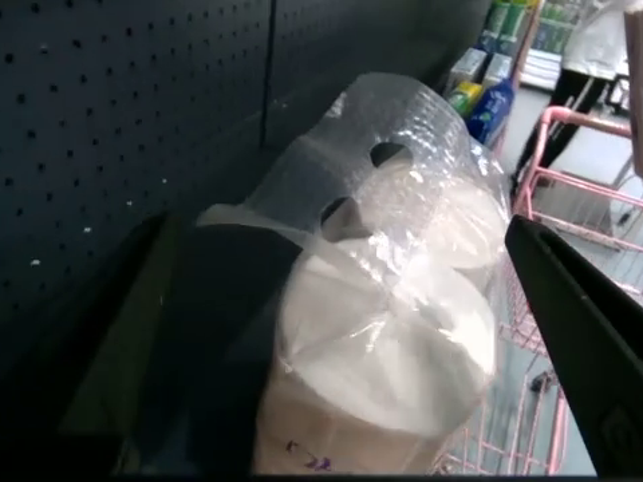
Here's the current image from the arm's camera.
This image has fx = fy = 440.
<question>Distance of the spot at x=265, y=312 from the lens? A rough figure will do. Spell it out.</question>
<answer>Thirty-eight centimetres.</answer>
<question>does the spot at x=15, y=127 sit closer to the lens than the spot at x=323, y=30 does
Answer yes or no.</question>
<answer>Yes.</answer>
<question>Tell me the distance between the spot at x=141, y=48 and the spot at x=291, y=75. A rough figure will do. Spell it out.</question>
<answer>Twenty-eight centimetres.</answer>
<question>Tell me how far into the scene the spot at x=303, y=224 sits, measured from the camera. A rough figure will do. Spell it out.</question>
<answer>Fifteen centimetres.</answer>
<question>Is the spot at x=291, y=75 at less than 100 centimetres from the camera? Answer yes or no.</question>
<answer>Yes.</answer>
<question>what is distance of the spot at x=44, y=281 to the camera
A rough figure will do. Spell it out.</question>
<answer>Thirty-three centimetres.</answer>
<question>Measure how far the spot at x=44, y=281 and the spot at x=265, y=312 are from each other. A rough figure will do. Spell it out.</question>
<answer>Seventeen centimetres.</answer>
